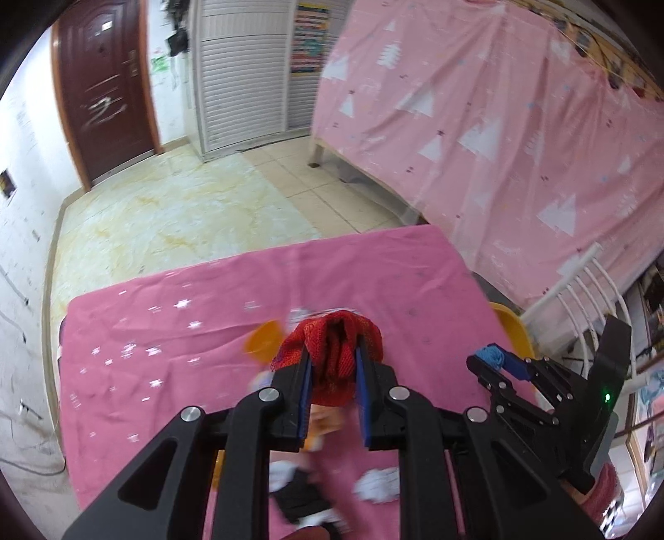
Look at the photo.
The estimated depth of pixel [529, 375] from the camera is 17 centimeters.
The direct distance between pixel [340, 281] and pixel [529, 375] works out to 23 centimeters.
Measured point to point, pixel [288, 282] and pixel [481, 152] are 112 centimeters apart.
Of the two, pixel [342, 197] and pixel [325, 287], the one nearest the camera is pixel [325, 287].
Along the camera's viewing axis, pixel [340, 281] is 30 centimeters out.
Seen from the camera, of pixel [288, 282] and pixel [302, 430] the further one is pixel [288, 282].
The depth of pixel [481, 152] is 90 centimeters.
